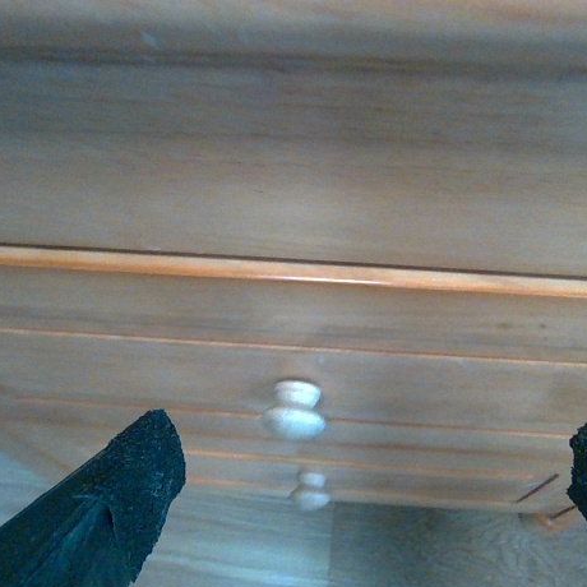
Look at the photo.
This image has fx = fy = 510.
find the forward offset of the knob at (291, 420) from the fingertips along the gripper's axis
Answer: 3.4 inches
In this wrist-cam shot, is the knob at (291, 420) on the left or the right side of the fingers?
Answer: left
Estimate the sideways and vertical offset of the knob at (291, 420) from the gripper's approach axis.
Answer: 0.9 inches left and 3.0 inches down
